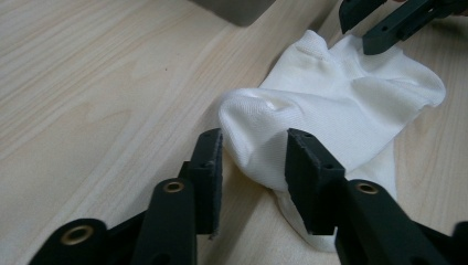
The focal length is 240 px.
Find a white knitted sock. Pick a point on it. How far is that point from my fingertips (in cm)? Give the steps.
Where the fingertips would meet: at (255, 146), depth ≈ 11.2 cm
White knitted sock: at (343, 95), depth ≈ 14.4 cm
Forward = object depth - fingertip depth = 14.4 - 11.2 = 3.2 cm
Right of the fingertips ≈ 5.7 cm
Down from the fingertips ≈ -2.9 cm
Total distance = sqrt(forward^2 + right^2 + down^2) = sqrt(3.2^2 + 5.7^2 + (-2.9)^2) = 7.2 cm
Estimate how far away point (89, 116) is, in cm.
13.0
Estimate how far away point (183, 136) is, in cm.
13.4
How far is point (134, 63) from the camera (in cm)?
15.1
